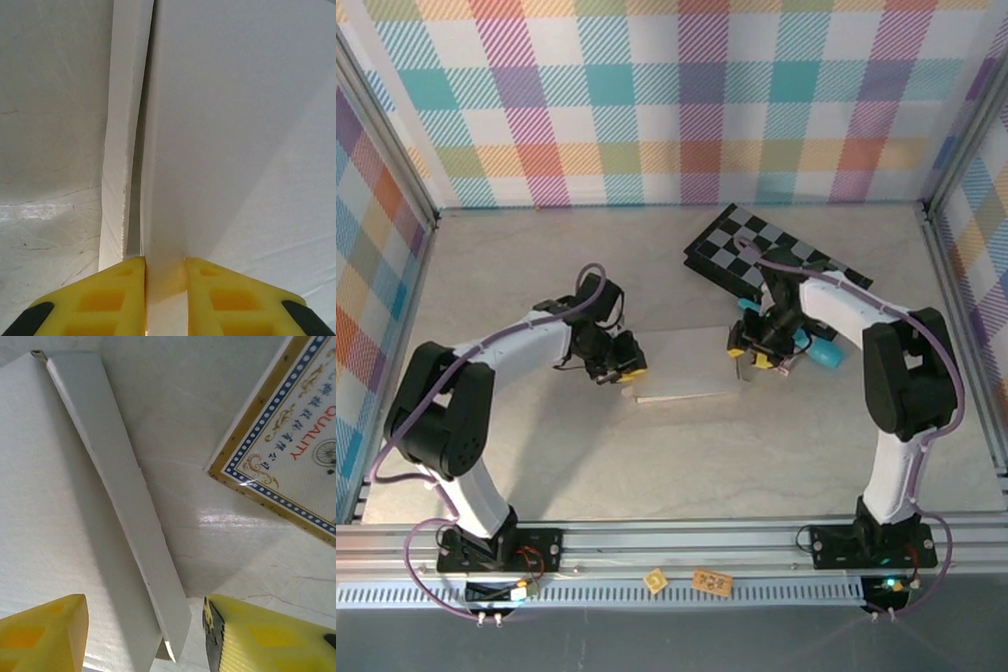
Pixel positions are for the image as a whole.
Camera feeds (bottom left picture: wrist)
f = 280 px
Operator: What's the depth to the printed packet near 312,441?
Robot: The printed packet near 312,441 lies at roughly 6.8 cm from the camera.
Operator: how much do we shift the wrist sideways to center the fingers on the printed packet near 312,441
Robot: Laterally, the printed packet near 312,441 lies away from the gripper tips by 4.2 cm to the right.
